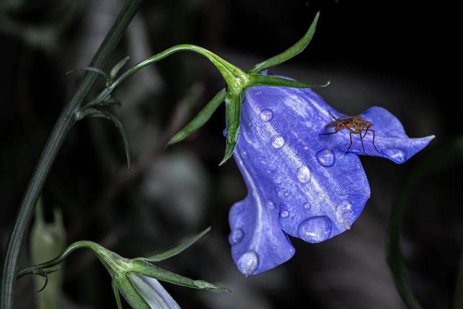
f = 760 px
How wide is the blue bellflower, so I know how far to open the claw, in centimetres? No need to be exact. Answer: 2
Quick one: depth of the insect wing near 340,121, in centimetres? No need to be exact. Answer: 7
